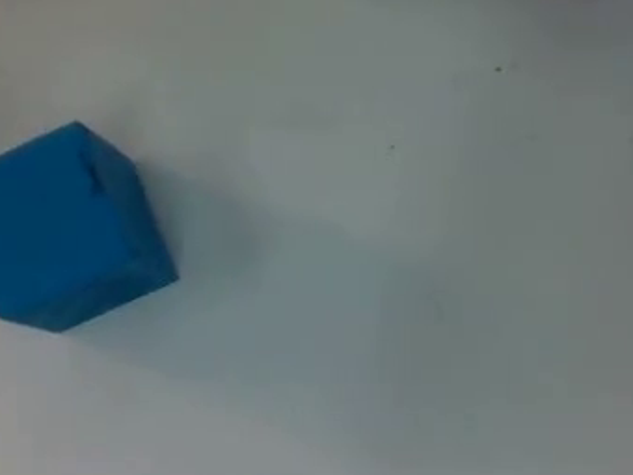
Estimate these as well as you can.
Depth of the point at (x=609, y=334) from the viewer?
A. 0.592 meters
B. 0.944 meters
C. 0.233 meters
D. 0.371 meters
D. 0.371 meters
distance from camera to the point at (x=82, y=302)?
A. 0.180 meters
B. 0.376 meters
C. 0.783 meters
B. 0.376 meters
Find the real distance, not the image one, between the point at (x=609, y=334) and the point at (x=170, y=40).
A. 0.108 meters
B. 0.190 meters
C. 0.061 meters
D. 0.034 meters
B. 0.190 meters
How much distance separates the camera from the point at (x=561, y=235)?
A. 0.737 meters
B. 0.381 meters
B. 0.381 meters
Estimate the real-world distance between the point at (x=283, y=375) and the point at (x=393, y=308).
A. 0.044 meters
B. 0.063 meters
A. 0.044 meters
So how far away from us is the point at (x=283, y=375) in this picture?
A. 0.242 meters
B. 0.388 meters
B. 0.388 meters
